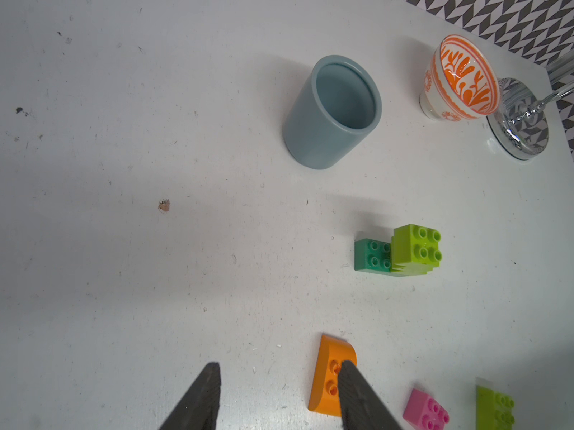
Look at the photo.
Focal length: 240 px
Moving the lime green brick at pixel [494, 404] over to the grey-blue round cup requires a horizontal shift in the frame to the left.
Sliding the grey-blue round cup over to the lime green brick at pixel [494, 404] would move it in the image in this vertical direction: down.
